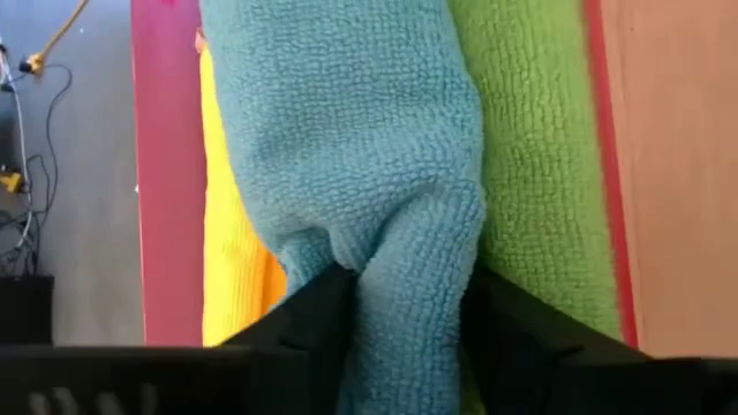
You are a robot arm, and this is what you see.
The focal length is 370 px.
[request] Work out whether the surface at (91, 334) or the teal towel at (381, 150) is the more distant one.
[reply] surface at (91, 334)
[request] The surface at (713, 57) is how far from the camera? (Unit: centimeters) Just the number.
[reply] 12.9
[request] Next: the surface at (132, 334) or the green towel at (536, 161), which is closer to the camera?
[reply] green towel at (536, 161)
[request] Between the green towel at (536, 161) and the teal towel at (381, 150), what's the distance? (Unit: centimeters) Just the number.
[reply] 3.8
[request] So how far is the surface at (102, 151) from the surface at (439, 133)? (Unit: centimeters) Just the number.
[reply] 227.0
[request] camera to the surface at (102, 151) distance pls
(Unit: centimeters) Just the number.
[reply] 186.6
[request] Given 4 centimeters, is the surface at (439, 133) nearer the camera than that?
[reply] no
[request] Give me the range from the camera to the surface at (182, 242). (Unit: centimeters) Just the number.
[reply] 18.6
